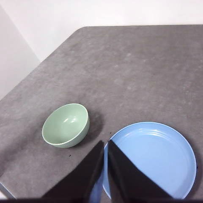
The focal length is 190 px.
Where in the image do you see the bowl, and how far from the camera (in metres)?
(65, 124), 0.587 metres

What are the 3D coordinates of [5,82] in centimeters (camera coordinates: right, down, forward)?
(-71.6, -14.1, 144.8)

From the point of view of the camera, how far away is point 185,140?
396mm

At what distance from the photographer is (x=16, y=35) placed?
134.8 centimetres

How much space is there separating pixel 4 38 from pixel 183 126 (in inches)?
51.42

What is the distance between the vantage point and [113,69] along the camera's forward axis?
69.0cm

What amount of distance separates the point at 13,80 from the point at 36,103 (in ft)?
2.910

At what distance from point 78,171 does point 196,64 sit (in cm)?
58.3

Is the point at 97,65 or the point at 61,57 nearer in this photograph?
the point at 97,65

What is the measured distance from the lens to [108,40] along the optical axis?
84.3 cm

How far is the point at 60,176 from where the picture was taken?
1.555 feet

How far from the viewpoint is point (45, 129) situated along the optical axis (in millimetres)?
547

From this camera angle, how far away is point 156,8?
0.738 meters

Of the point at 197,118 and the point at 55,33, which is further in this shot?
the point at 55,33

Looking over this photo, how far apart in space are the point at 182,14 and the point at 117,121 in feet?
1.597

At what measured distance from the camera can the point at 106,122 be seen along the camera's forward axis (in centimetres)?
53.9

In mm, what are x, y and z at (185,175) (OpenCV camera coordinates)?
(166, 146, 374)

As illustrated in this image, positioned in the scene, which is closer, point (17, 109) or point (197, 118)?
point (197, 118)
